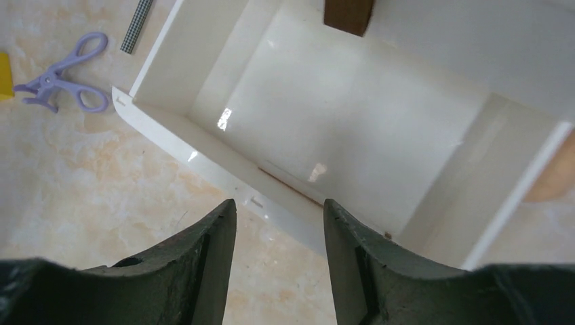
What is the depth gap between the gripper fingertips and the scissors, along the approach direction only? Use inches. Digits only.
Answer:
6.8
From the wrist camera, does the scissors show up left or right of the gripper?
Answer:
left
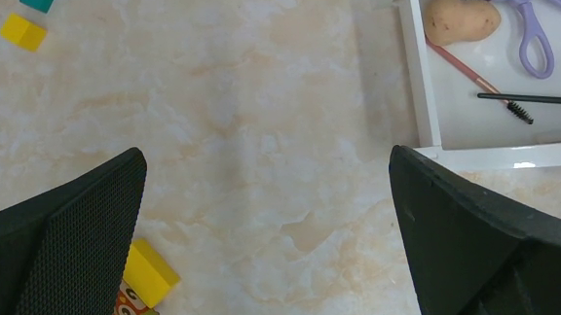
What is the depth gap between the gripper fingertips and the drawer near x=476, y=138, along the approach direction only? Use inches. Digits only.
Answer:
4.3
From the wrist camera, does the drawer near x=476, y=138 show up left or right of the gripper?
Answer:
right
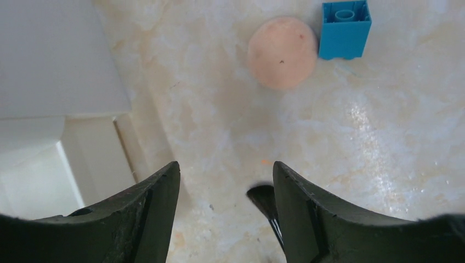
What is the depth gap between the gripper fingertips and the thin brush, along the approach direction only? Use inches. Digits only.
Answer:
0.7
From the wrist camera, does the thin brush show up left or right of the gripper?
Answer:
right
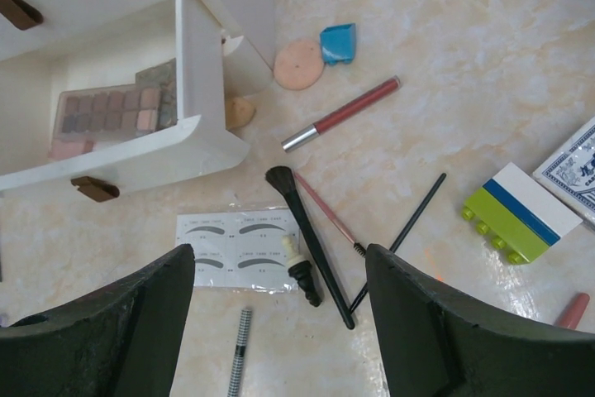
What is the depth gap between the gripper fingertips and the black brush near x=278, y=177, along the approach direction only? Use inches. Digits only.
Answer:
7.0
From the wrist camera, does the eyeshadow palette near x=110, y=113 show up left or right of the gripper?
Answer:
left
